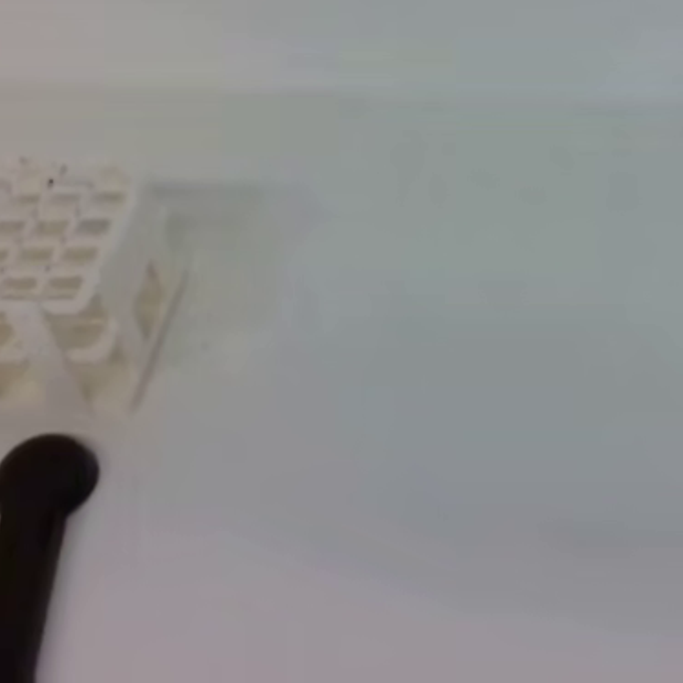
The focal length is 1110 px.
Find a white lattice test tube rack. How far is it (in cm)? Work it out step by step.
Location: (26, 279)
Opposite edges: (25, 163), (25, 407)
Size in the image = 407 - 163 = 244 px
Actual size ≈ 11.0 cm
Depth = focal length × actual size / size in the image = 1110 × 11.0 / 244 = 50.0 cm
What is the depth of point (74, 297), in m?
0.448
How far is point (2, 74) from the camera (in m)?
0.705
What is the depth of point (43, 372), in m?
0.469
